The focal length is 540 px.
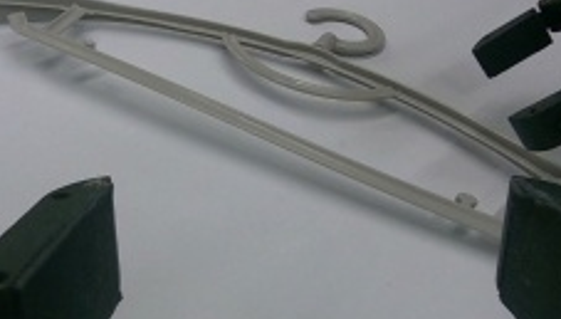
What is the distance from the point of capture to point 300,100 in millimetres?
336

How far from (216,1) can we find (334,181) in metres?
0.21

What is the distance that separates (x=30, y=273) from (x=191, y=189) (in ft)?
0.65

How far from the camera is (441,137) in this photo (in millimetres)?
328

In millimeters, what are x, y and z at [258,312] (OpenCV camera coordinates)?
(-9, 63, 217)

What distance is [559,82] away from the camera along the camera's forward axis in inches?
15.42

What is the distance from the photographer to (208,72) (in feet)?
1.13

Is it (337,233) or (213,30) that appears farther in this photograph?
(213,30)

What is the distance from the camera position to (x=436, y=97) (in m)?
0.36

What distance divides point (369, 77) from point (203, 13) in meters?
0.14

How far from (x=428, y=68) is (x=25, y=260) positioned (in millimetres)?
354

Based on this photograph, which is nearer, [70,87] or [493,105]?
[70,87]

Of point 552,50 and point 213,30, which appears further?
point 552,50

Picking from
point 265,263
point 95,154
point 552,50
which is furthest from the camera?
point 552,50

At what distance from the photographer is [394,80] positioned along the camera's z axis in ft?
1.11

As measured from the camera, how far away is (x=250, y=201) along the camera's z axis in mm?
264

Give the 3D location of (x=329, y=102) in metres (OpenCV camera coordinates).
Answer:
(0.031, -0.035, 0.338)

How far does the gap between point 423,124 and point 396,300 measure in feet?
0.45

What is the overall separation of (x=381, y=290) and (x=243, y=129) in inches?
4.75

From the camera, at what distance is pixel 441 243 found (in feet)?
0.86

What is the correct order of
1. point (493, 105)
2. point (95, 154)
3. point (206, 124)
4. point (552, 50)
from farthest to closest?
point (552, 50)
point (493, 105)
point (206, 124)
point (95, 154)

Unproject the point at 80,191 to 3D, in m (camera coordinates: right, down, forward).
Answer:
(-0.034, 0.005, 0.090)

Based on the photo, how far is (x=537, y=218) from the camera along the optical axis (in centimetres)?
9.0
